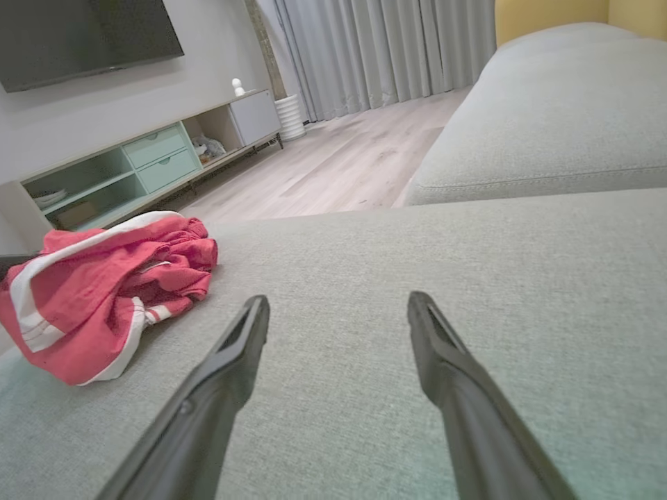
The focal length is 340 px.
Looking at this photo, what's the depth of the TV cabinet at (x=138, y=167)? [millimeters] ~1992 mm
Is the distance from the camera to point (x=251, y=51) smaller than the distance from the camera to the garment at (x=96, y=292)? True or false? false
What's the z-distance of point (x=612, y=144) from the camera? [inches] ~17 in
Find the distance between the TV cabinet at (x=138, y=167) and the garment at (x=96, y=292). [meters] ~2.03 m
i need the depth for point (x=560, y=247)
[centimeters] ~23 cm
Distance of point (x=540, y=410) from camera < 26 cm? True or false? true
